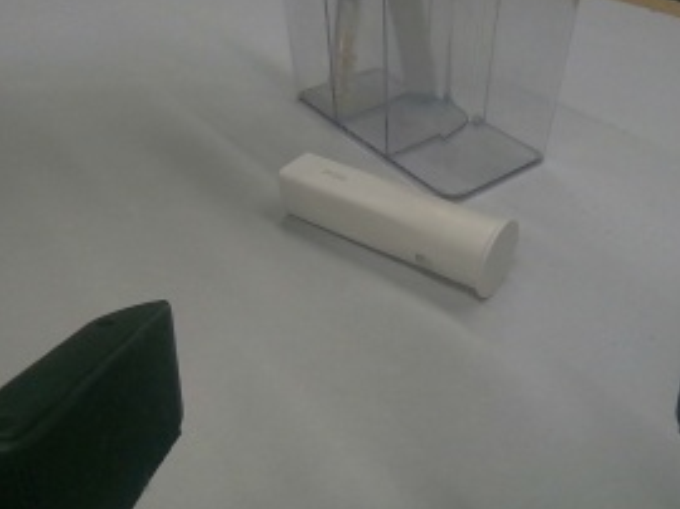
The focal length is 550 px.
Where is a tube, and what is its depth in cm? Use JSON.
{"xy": [399, 223], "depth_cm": 18.1}
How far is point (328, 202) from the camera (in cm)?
19.6
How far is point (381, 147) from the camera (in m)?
0.24
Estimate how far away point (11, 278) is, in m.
0.19
